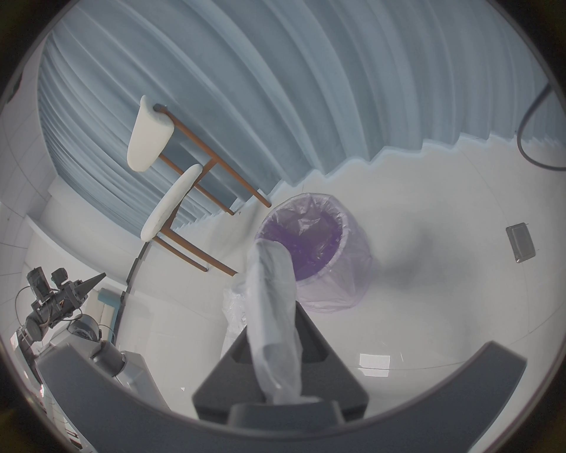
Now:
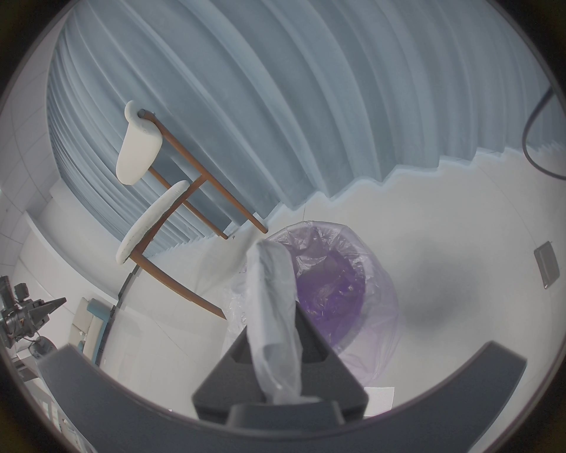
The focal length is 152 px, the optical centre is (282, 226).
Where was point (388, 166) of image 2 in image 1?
[376, 148]
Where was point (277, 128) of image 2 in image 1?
[278, 114]
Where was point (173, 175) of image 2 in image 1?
[183, 160]
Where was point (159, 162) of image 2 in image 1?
[169, 148]
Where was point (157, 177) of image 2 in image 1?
[168, 163]
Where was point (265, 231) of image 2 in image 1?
[269, 205]
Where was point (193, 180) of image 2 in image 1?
[203, 163]
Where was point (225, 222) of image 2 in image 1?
[231, 199]
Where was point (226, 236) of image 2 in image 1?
[233, 212]
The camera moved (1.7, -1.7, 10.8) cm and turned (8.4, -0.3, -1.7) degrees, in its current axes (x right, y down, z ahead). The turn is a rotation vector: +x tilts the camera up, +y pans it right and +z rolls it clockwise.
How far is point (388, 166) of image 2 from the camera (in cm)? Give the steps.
In image 1: (376, 148)
Lens distortion: too large to triangulate
Depth ≈ 49.1 cm
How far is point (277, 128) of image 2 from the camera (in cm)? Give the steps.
In image 1: (278, 114)
Lens distortion: too large to triangulate
Depth ≈ 52.9 cm
